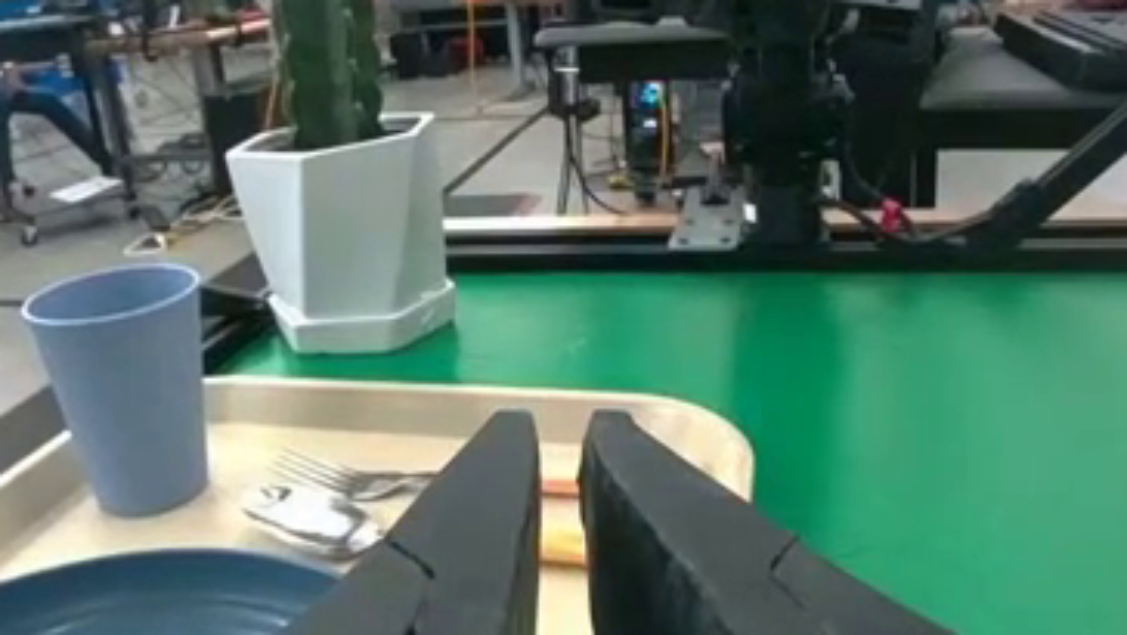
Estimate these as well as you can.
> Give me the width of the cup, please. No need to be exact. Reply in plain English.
Measured across, the cup comes to 69 mm.
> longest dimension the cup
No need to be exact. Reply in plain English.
The real-world length of the cup comes to approximately 123 mm.
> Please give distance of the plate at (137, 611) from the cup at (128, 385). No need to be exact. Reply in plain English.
In the real scene, the plate and the cup are separated by 119 mm, point to point.
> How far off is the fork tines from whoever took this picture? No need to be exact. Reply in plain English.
Relative to the camera, the fork tines sit at a depth of 478 mm.
